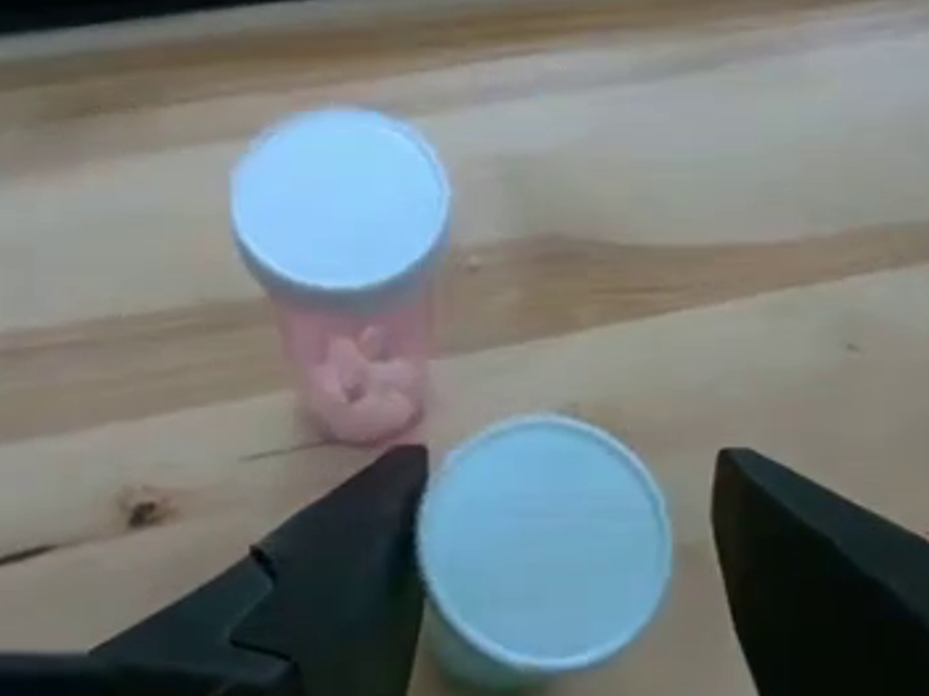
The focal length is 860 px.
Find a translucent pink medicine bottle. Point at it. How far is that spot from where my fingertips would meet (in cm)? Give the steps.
Where the fingertips would meet: pixel (588, 490), depth ≈ 11.0 cm
Translucent pink medicine bottle: pixel (340, 186), depth ≈ 9.9 cm
Ahead = object depth - fingertip depth = 9.9 - 11.0 = -1.1 cm
Right of the fingertips ≈ -3.0 cm
Down from the fingertips ≈ -3.7 cm
Total distance = √(ahead² + right² + down²) = √((-1.1)² + (-3.0)² + (-3.7)²) = 4.9 cm
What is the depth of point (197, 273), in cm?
16.0
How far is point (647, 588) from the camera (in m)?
0.092
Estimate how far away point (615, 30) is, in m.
0.199
